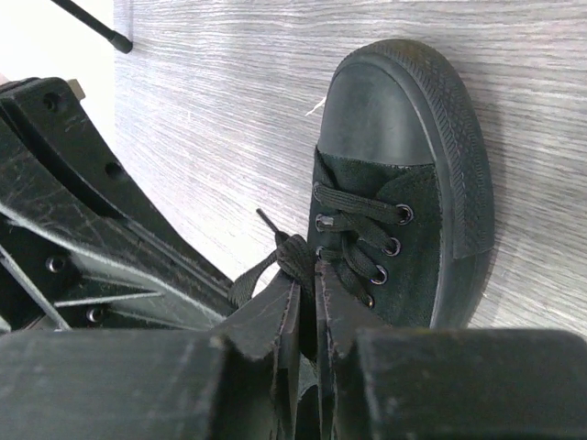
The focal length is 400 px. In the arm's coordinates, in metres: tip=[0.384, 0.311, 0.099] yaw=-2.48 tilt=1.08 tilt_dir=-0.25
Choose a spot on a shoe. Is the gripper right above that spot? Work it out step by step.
Shoe: pixel (401, 226)
Where the gripper would land: (380, 252)
Error right in the image ~ 0.010 m
Error up in the image ~ 0.013 m
Image right, in the arm's axes = (cos(yaw), sin(yaw)) = (cos(-2.48), sin(-2.48)) = (-0.789, -0.614)
Image up, in the arm's axes = (-sin(yaw), cos(yaw)) = (0.614, -0.789)
Move = error right * image right + error up * image up = 0.010 * (-0.789, -0.614) + 0.013 * (0.614, -0.789) = (0.000, -0.016) m
Target = tip + move = (0.384, 0.311) + (0.000, -0.016) = (0.384, 0.295) m
Distance to move = sqrt(0.000**2 + (-0.016)**2) = 0.016 m
Lined up (within 0.02 m)? 0.016 < 0.02, so yes
